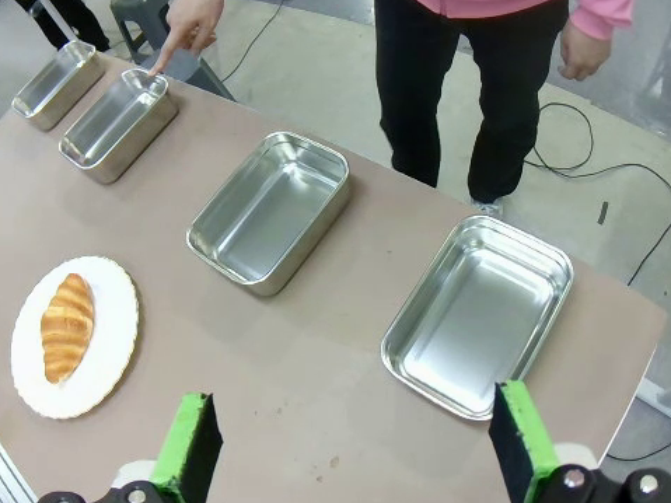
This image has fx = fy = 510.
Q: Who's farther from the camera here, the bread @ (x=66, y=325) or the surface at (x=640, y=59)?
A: surface at (x=640, y=59)
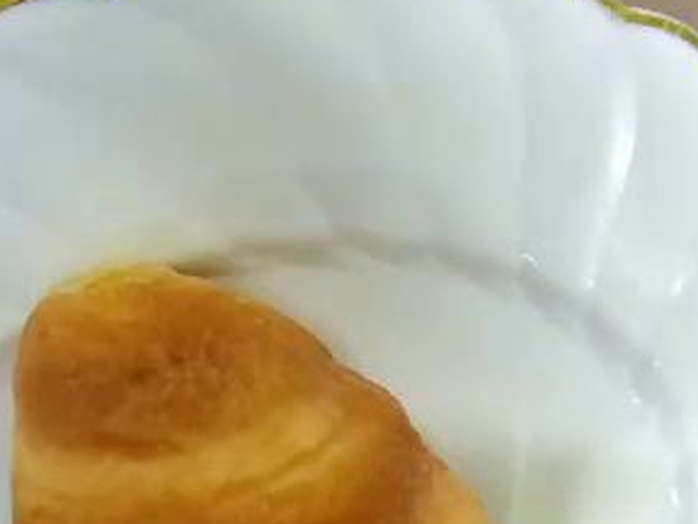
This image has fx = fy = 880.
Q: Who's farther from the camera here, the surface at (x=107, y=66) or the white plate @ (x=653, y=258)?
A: white plate @ (x=653, y=258)
